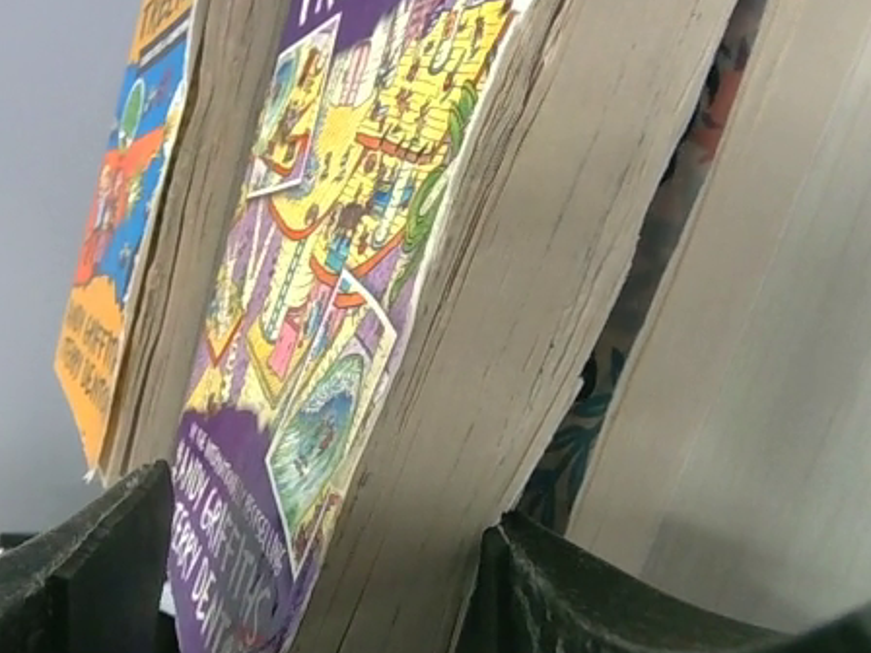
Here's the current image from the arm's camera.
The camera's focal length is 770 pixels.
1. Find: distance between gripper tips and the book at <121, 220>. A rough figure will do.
0.15 m.
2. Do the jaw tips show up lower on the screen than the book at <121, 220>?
Yes.
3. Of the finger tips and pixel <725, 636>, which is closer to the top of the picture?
The finger tips.
